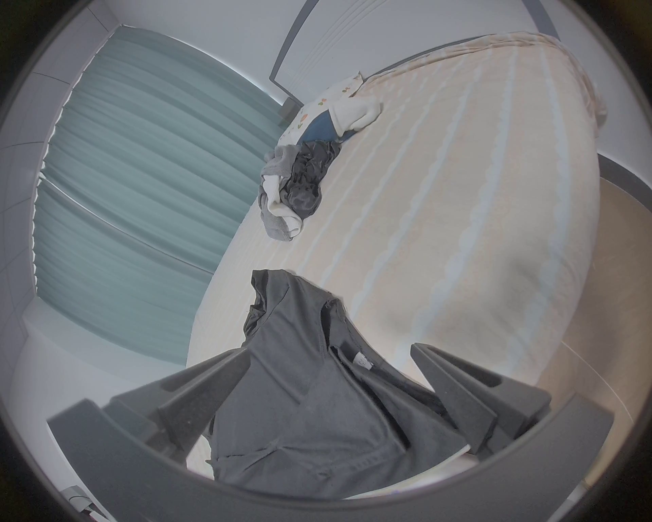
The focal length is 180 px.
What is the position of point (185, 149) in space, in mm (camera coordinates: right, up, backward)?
(-1168, 931, -1064)

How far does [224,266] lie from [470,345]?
1.21 metres

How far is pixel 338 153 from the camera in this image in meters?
0.44

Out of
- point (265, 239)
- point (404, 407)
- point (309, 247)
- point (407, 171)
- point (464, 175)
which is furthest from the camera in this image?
point (265, 239)

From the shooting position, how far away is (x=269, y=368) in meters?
0.26

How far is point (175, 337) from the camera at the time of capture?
170.1cm

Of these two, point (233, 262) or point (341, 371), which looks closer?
point (341, 371)

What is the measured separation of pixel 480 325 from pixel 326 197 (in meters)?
0.35

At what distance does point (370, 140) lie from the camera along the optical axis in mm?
342

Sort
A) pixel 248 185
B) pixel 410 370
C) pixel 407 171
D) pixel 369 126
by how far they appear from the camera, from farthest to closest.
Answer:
pixel 248 185 > pixel 369 126 > pixel 407 171 > pixel 410 370

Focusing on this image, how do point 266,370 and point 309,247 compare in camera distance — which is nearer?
point 266,370

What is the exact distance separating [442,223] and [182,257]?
6.437 feet

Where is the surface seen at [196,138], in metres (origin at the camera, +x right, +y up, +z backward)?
(-1.077, 1.021, -1.069)

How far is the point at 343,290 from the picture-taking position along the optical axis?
228 millimetres

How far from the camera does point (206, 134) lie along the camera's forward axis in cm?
109.5

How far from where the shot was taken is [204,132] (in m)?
1.08

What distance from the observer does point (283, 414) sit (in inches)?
7.74

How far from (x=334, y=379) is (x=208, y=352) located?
71.8 cm

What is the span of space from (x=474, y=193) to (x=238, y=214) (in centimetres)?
173.2

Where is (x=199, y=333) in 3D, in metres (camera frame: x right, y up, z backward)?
(-0.793, -0.450, -0.914)

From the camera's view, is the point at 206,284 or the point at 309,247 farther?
the point at 206,284

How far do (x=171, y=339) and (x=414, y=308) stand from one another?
274.1 centimetres

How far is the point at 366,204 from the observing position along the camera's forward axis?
0.27 metres
